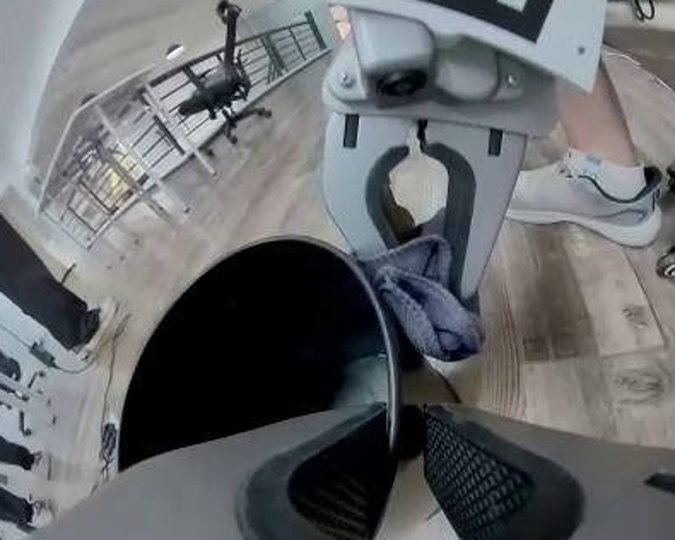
**Question:** Measure the straight-line distance from the cloth at column 426, row 310 to the spot at column 617, row 339.
**Answer:** 12.3 inches.

**Question:** So how far away from us is the cloth at column 426, row 310 in this picture?
**Answer:** 4.9 inches.

**Question:** Distance to the spot at column 289, row 216 exceeds distance to the spot at column 617, row 339 by how much?
**Answer:** 22.1 inches.

**Question:** distance from camera to the spot at column 173, row 293?
**Answer:** 34.6 inches.

